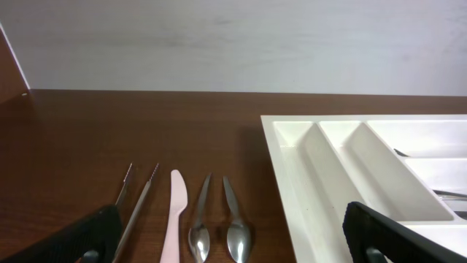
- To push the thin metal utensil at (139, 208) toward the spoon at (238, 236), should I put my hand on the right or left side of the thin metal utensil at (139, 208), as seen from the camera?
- Left
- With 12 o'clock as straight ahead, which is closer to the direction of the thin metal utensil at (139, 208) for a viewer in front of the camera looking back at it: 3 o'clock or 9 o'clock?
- 3 o'clock
